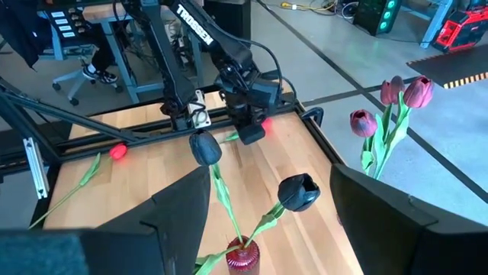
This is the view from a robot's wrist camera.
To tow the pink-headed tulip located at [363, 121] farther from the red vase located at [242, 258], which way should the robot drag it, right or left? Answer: Right.
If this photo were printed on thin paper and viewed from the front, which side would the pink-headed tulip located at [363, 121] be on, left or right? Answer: Right.
